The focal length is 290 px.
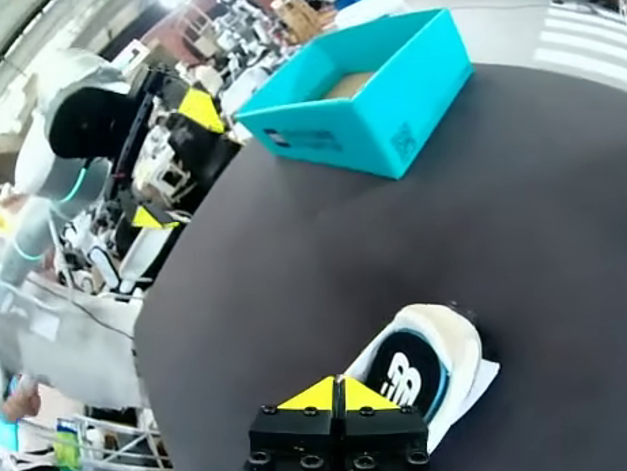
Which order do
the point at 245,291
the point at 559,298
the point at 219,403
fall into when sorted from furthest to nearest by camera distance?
the point at 245,291
the point at 219,403
the point at 559,298

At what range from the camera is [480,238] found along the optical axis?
270 millimetres

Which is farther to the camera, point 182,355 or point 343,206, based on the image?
point 182,355

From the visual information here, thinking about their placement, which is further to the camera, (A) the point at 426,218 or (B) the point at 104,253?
(B) the point at 104,253

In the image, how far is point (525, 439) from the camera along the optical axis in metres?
0.145

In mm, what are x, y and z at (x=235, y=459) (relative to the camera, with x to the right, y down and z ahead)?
(-121, 310, 304)

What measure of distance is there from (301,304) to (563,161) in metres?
0.394

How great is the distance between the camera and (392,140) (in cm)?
34.4

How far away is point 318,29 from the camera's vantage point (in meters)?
4.002

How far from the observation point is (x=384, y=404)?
7.9cm

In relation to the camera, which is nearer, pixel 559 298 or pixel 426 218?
pixel 559 298

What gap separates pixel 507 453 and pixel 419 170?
1.158 feet

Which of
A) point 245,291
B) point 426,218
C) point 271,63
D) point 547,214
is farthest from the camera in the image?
point 271,63

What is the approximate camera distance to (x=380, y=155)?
0.358 m

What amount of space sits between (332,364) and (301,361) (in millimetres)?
47

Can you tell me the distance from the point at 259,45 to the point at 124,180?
15.218 feet

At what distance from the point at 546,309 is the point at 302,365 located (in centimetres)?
28.1

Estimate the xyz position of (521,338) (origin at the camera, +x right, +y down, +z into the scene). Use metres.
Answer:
(0.187, 0.087, 0.196)

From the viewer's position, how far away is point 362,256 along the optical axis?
0.355m

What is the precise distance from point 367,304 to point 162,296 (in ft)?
2.002

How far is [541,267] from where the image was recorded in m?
0.213

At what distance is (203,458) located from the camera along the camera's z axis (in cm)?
33.9

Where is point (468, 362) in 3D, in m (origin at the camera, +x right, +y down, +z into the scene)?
(0.097, 0.078, 0.147)
